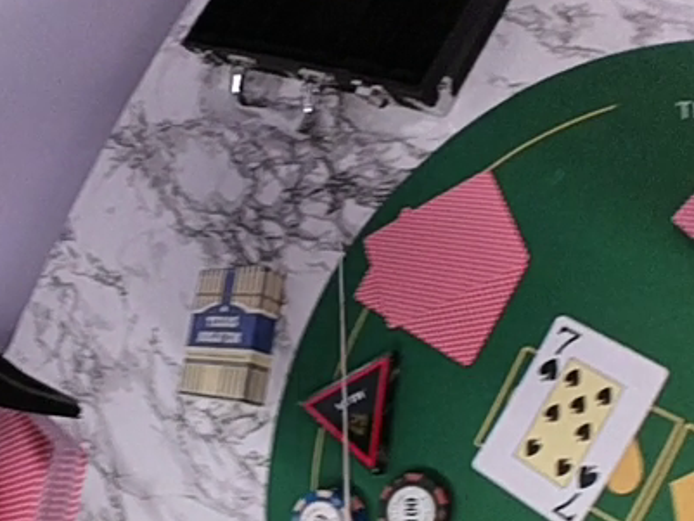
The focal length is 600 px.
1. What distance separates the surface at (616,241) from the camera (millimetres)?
I'd estimate 281 millimetres.
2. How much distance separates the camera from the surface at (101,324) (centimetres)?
Roughly 51.3 centimetres from the viewpoint.
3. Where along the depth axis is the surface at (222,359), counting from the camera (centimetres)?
38.2 centimetres, roughly.
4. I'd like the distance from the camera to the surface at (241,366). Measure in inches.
Looks like 14.6 inches.
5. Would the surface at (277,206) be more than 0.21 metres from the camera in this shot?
Yes
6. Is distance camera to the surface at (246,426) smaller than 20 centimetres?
No
